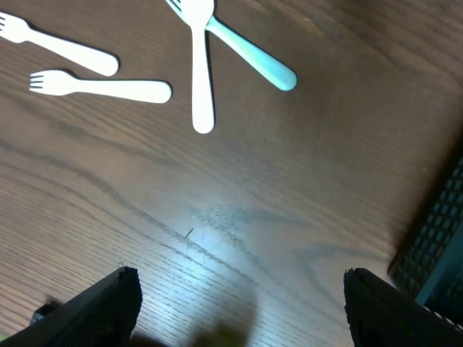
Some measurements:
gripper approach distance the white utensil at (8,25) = 30.7 cm
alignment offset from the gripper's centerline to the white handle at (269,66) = 3.2 cm right and 3.0 cm up
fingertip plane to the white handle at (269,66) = 26.6 cm
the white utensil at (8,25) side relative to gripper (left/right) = left
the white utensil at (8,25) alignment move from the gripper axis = 25.4 cm left and 6.9 cm up
